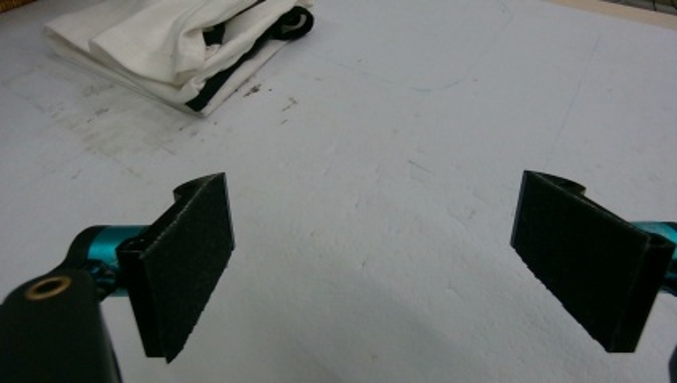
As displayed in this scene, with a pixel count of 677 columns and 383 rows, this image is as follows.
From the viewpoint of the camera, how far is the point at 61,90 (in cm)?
25.3

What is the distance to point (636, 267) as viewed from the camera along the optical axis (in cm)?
6.5

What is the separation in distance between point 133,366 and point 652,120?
0.307m

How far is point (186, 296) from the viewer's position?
7.5cm

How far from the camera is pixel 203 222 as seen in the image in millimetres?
85

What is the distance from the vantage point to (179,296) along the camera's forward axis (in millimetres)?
72

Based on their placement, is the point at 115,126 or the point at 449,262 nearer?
the point at 449,262

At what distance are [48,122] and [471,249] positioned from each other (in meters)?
0.274

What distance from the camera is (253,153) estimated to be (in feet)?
0.671

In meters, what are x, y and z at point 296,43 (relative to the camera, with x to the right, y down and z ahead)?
(-0.035, -0.122, 0.287)

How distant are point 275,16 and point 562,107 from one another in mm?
211

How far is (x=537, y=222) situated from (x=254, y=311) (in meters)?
0.110

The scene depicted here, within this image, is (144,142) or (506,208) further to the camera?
(144,142)

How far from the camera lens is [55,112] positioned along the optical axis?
0.236 metres

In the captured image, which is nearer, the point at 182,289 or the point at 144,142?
the point at 182,289

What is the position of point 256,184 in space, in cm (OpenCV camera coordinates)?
(-4.4, -0.4, 18.9)

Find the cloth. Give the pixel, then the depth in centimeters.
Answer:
[160,40], 23.9 centimeters

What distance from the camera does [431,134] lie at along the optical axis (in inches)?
8.33
